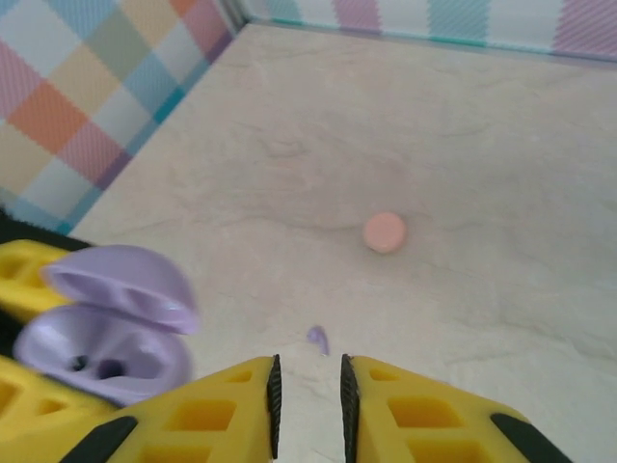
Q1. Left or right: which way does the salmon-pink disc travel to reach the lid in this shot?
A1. Left.

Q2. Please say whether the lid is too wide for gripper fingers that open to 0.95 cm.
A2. Yes.

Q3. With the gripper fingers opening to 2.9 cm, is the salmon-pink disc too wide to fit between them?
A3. Yes.

